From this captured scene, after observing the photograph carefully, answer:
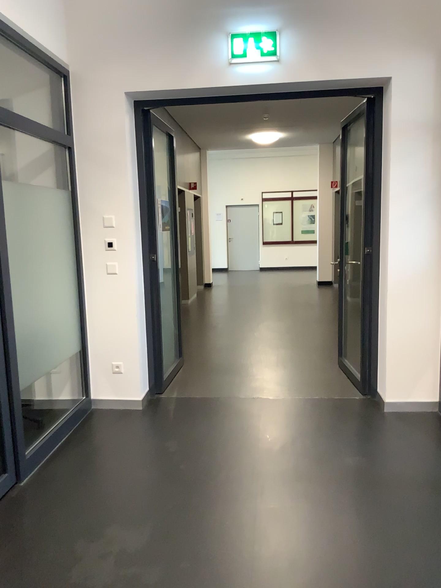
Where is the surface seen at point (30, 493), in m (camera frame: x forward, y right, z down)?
(2.72, -1.06, 1.12)

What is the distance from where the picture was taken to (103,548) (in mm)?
2260

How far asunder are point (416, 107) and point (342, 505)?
267 cm

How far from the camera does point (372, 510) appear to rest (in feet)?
8.20

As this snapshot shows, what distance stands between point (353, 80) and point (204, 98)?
1094mm

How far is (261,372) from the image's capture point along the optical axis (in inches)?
187

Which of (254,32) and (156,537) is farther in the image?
(254,32)

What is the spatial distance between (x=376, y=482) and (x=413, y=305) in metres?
1.39

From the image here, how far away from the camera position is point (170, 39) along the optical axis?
3.55 metres

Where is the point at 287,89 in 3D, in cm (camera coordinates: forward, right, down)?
(355, 47, -146)

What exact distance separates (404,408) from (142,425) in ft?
6.52

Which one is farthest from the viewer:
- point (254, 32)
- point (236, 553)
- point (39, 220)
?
point (39, 220)

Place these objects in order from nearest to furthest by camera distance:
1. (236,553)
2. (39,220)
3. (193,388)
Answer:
(236,553), (39,220), (193,388)

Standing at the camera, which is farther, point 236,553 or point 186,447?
point 186,447

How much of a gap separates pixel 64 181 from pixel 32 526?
2423mm

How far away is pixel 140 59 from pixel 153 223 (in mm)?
1208

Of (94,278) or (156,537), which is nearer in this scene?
(156,537)

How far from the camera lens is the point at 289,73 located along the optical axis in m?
3.49

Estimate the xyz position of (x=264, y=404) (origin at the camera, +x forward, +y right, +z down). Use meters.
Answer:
(3.96, 0.34, 0.90)

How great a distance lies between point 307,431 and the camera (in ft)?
11.2

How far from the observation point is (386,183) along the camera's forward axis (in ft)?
11.9

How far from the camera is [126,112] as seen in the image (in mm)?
3639

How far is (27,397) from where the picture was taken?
155 inches
